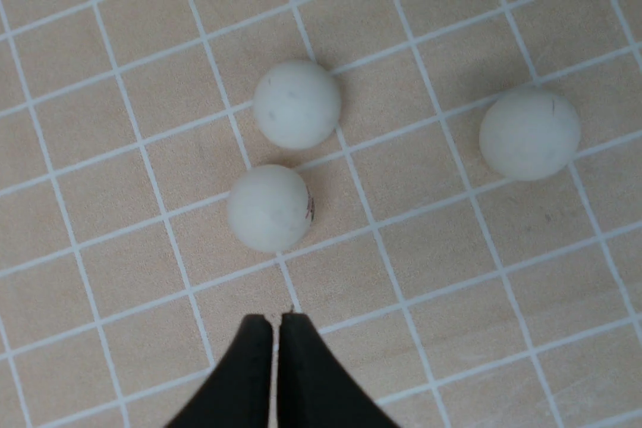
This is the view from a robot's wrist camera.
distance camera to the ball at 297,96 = 0.23m
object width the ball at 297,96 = 0.04m
